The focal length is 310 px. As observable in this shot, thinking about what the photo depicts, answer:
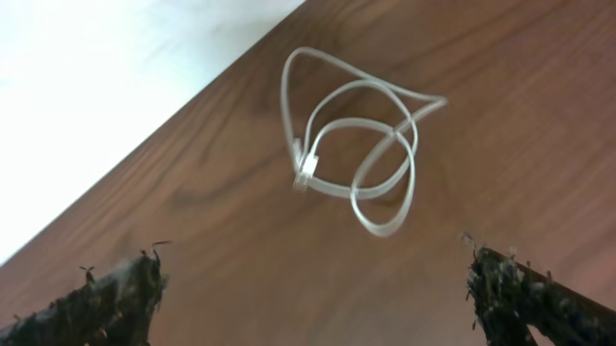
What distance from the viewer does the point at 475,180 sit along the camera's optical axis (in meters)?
0.241

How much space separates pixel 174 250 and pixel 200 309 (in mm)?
57

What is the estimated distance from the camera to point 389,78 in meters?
0.269

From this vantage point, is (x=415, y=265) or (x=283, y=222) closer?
(x=415, y=265)

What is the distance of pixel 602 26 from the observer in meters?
0.243

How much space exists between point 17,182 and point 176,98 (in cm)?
14.3

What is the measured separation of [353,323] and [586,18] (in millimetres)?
300

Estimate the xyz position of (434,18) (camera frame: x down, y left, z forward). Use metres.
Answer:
(-0.134, -0.110, 0.271)

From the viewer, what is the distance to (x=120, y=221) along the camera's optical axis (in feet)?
0.967

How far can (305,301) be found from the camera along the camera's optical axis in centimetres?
25.0

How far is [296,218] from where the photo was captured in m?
0.263

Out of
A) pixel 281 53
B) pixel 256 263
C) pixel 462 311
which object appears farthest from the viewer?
pixel 281 53

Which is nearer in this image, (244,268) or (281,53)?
(244,268)

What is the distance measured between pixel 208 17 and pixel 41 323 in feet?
0.794

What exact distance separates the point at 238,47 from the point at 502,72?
229mm

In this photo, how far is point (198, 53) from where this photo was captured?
0.266m

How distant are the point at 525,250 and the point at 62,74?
346mm

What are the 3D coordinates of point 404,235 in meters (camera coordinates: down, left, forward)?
(0.049, -0.075, 0.244)

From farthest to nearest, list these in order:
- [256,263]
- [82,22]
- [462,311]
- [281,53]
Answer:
[281,53] → [256,263] → [462,311] → [82,22]

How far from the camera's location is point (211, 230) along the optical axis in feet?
0.904

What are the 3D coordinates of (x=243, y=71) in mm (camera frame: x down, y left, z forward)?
(-97, 62, 298)

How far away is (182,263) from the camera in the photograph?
0.275 meters

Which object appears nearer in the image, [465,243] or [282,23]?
[465,243]
